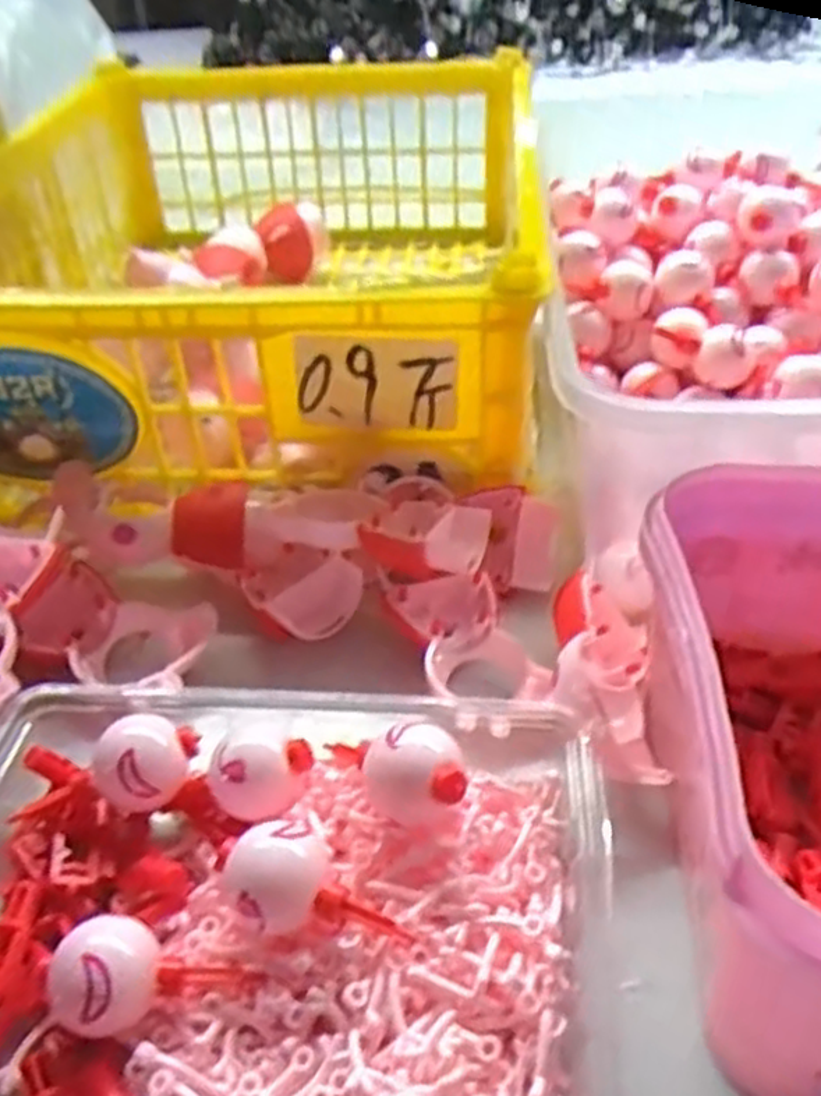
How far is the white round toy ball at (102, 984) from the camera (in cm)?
29.7
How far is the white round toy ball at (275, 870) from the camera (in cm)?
30.8
